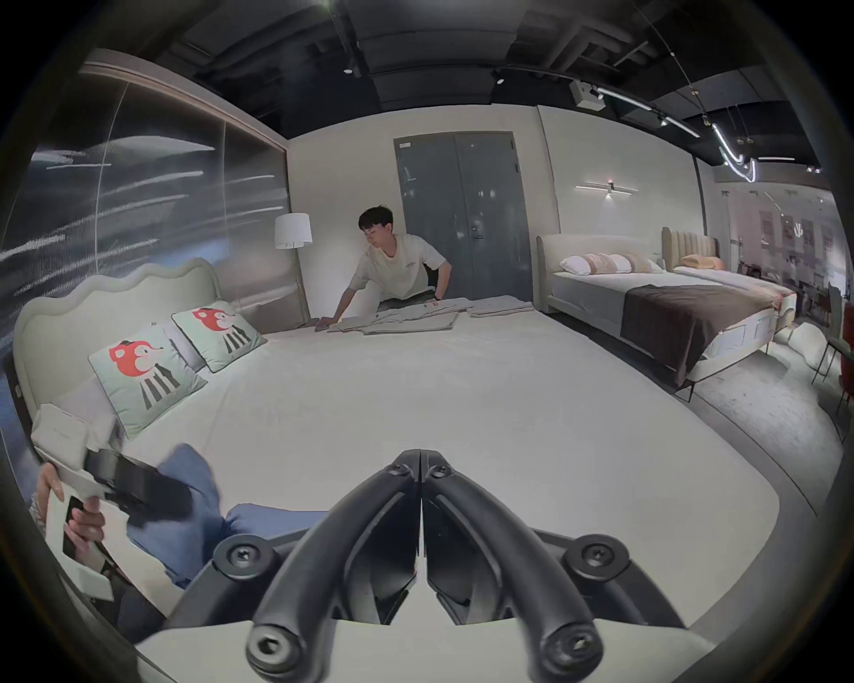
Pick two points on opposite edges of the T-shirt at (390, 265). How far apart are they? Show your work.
Actual span: about 47.5 cm
Edges: (363, 254), (427, 280)
Span in the image = sqrt((427 - 363)^2 + (280 - 254)^2) = 69 px
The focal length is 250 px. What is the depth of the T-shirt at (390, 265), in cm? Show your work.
Depth = focal length * actual span / span in the image = 250 * 47.5 / 69 = 172.1 cm
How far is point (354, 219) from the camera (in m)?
2.666
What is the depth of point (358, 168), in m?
2.464
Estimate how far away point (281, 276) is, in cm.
238.2
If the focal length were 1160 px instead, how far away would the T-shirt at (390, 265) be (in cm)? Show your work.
Depth = focal length * actual span / span in the image = 1160 * 47.5 / 69 = 798.6 cm
